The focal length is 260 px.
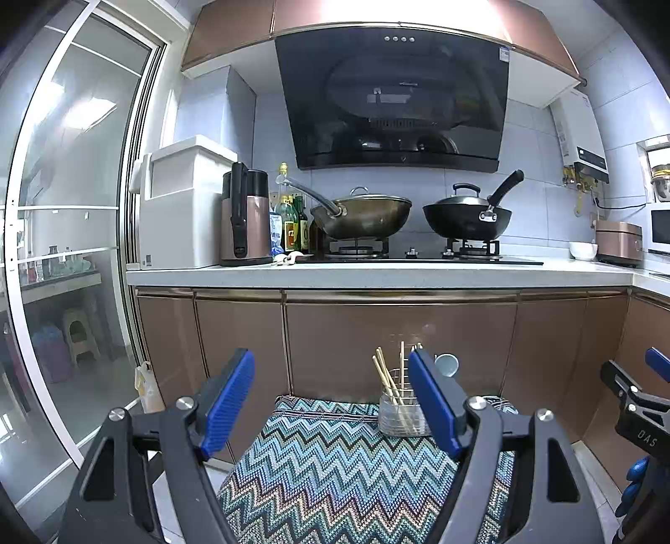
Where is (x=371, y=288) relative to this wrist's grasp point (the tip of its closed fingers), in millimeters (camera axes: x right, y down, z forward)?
(84, -20, 412)

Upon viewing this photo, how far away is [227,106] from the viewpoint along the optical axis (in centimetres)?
78.6

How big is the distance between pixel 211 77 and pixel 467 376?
1.403 meters

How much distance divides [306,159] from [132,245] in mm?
806

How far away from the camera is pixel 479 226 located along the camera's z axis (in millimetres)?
668

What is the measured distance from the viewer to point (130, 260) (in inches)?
31.23

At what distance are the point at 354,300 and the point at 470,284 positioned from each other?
259 mm

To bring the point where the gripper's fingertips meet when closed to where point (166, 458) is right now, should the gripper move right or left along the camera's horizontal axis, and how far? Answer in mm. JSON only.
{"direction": "left", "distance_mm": 48}

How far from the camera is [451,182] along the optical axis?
3.256 ft

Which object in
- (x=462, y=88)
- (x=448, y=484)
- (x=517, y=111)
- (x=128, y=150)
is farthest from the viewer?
(x=517, y=111)

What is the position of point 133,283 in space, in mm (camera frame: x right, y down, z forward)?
(-633, 6, 643)

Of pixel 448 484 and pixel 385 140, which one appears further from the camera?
pixel 385 140

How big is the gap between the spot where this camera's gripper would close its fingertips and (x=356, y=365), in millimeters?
483

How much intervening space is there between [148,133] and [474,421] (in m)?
1.261

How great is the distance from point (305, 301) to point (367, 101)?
70.3cm

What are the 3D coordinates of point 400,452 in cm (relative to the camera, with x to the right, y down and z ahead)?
(13.4, 33.5, 40.9)

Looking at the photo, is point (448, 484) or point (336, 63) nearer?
point (448, 484)

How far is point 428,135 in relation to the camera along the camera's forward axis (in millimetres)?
846

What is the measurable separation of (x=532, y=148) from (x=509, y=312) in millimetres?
1039

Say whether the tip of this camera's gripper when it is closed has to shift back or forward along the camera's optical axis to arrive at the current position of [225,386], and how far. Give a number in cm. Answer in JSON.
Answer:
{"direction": "back", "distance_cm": 4.0}

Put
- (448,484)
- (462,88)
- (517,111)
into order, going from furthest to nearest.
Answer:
(517,111) > (462,88) > (448,484)

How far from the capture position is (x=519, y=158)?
2.976ft

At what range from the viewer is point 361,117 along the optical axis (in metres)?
0.779

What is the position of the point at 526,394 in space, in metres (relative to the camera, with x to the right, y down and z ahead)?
(0.566, 0.328, 0.534)

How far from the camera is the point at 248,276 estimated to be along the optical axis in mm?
574

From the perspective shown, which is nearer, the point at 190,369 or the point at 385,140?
the point at 190,369

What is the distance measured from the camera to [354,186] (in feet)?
3.485
